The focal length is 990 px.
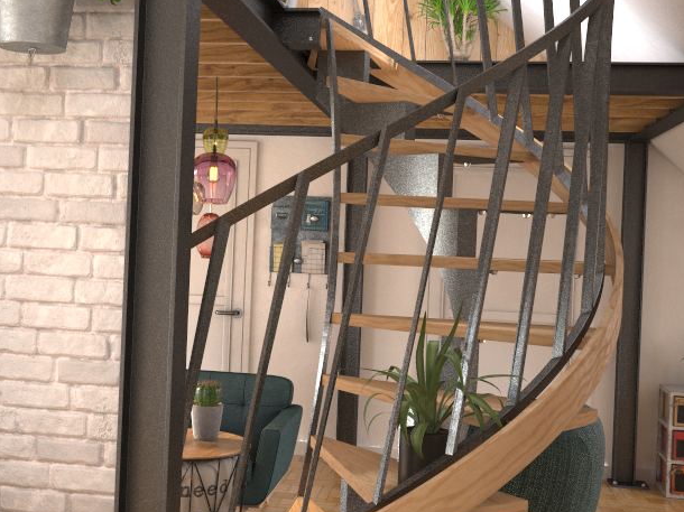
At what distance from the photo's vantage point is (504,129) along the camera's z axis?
2921 mm

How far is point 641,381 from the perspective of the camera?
278 inches

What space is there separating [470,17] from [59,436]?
4767mm

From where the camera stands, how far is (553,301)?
7117mm

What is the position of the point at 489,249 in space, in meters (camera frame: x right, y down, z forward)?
(0.42, -0.02, 2.88)

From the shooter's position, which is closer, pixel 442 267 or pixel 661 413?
pixel 442 267

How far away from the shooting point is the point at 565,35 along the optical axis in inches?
121

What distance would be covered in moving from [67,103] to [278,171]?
4749 millimetres

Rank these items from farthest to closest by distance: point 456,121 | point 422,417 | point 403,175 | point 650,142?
point 650,142 > point 403,175 > point 422,417 > point 456,121

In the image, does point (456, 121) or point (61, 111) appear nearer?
point (61, 111)

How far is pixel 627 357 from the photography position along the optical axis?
6986 mm

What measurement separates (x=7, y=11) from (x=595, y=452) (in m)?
2.78

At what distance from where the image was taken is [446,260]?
3.68 metres

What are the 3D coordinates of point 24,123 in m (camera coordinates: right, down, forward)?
(-0.86, -0.36, 2.63)

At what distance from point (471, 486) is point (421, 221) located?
1.56 meters

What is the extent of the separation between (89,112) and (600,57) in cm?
176

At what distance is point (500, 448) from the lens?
284 centimetres

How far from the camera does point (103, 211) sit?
8.55 feet

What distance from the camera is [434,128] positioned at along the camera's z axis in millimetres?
6722

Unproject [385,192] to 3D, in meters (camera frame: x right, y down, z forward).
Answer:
(0.31, -0.47, 7.26)

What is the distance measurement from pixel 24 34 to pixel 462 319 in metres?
1.94

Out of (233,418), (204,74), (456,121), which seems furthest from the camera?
(233,418)

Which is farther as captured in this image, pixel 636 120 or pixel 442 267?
pixel 636 120
